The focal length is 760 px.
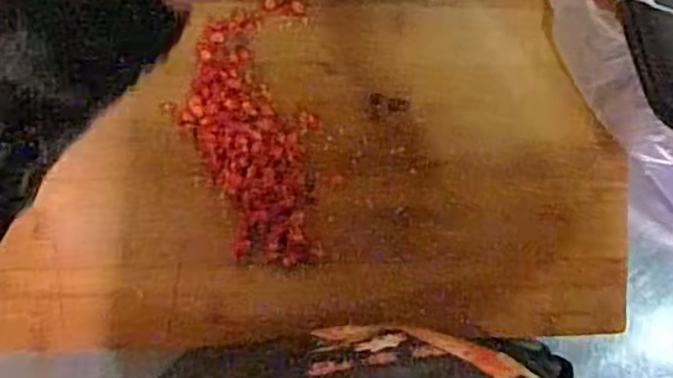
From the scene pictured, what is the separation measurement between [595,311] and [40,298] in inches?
14.24

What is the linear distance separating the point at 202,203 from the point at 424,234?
0.148m

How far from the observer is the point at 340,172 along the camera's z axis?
0.513 meters

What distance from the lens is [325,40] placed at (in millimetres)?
508

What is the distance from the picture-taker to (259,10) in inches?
19.84

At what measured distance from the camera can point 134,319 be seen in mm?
517

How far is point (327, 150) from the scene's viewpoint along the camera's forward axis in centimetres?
51.1

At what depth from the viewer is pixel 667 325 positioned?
0.540 meters

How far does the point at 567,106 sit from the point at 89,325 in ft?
1.127

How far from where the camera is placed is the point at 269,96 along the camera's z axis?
505 millimetres

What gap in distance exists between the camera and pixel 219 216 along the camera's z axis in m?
0.506

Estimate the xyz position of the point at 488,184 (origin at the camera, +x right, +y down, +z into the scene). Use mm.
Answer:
(104, -3, 512)

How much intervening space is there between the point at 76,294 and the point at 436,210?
0.782 feet

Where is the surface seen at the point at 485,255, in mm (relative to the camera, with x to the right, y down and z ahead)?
(102, 45, 513)

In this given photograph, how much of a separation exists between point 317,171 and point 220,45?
0.102m

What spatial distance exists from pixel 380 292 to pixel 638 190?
0.209 m

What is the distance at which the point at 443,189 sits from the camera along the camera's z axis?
51.5 centimetres

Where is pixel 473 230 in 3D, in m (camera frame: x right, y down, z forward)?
(0.094, 0.028, 0.514)
